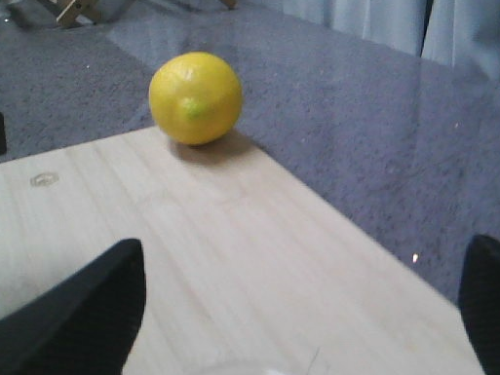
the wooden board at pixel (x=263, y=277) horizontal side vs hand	Left
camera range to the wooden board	0.237 m
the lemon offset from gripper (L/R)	Left by 0.073 m
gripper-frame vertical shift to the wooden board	Down by 0.076 m
